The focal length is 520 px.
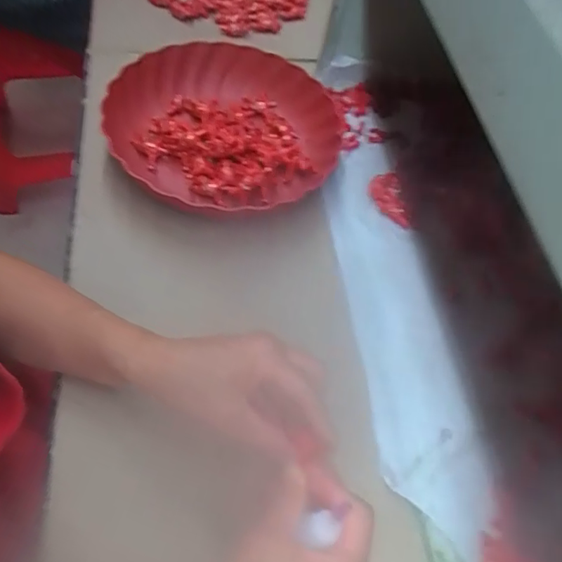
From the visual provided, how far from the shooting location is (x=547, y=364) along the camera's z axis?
1.512 feet

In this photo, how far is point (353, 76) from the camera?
604 millimetres

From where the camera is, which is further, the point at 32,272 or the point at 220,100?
the point at 220,100

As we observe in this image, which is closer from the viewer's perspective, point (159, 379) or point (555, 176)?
point (555, 176)

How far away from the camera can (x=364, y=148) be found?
0.582m

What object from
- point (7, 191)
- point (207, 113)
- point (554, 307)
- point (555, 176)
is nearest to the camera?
point (555, 176)

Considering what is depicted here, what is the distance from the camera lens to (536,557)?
0.361m

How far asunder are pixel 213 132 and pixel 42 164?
89.3cm

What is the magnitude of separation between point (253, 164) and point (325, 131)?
100 mm

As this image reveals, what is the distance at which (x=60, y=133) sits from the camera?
149.6cm

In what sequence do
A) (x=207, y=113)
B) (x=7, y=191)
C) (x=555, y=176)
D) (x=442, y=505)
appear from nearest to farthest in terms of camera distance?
(x=555, y=176), (x=442, y=505), (x=207, y=113), (x=7, y=191)

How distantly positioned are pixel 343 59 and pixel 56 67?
0.804 meters

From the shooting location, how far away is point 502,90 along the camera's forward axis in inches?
11.08

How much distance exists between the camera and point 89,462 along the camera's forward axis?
380mm

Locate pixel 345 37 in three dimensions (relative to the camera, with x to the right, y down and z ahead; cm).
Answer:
(10.7, -40.4, 86.1)

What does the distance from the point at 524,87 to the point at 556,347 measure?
0.287m

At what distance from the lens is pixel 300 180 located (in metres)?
0.559

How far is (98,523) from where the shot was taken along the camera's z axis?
1.194ft

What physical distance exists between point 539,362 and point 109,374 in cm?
36.5

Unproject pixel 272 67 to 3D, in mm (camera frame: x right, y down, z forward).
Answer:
(-10, -246, 598)

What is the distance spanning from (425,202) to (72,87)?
126.7cm

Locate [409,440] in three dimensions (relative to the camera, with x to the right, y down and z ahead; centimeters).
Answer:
(10.4, 12.9, 41.7)

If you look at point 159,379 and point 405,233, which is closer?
point 159,379
